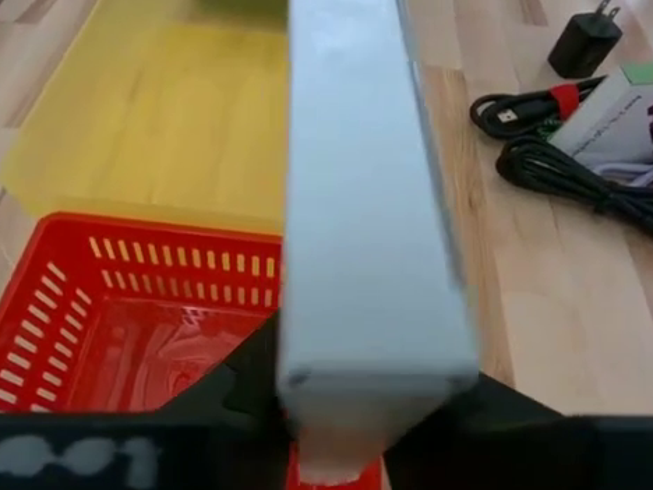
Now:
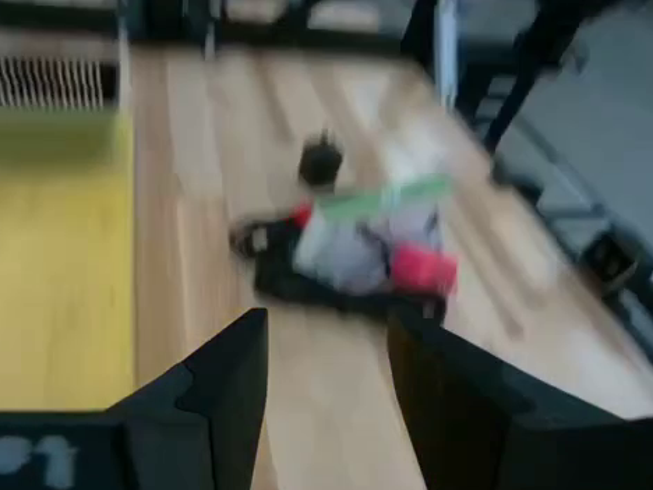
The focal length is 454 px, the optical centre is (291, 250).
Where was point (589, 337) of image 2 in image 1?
out of view
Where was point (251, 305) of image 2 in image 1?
[490, 183]
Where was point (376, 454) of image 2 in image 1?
[631, 365]
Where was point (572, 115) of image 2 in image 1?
out of view
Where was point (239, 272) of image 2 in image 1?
[476, 149]
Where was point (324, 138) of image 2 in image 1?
[599, 7]
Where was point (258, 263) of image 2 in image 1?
[502, 140]
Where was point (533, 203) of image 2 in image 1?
out of view
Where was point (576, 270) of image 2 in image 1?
out of view
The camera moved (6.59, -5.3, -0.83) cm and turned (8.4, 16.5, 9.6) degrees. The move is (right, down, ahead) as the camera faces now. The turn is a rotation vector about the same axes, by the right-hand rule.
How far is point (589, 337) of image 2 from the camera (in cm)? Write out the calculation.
Same point in image 1: out of view, so can't triangulate
Depth by eye ≈ 37.8 cm
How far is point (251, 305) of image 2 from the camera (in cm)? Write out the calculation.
Same point in image 1: (490, 183)
Lens distortion: small
With the camera's turn undone = (490, 183) rotated by (-8.4, -16.5, -9.6) degrees = (340, 234)
Parallax in x = 340 − 251 = 89 px
Pixels from centre = 340 − 291 = 49 px
Depth = (focal length × move right − pixels from centre × move ahead) / parallax = (454 × 6.59 − 49 × (-0.83)) / 89 = (2991.86 − (-40.67)) / 89 = 3032.53 / 89 = 34.1 cm
